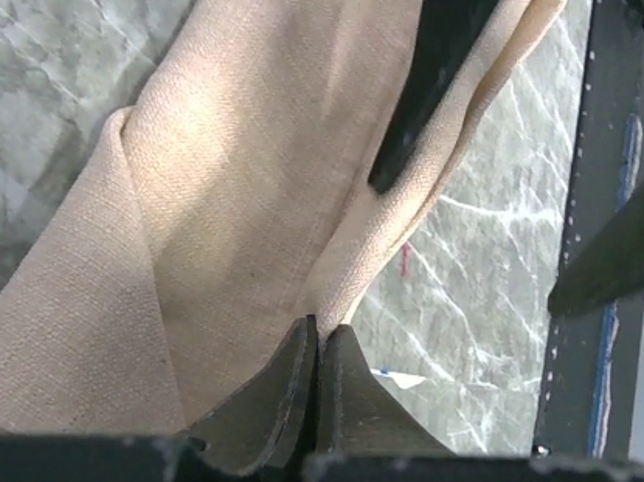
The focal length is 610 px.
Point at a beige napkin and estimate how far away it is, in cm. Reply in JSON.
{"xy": [221, 217], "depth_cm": 18.0}
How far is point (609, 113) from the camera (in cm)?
38.0
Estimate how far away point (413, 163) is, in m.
0.157
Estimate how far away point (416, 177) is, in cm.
15.6
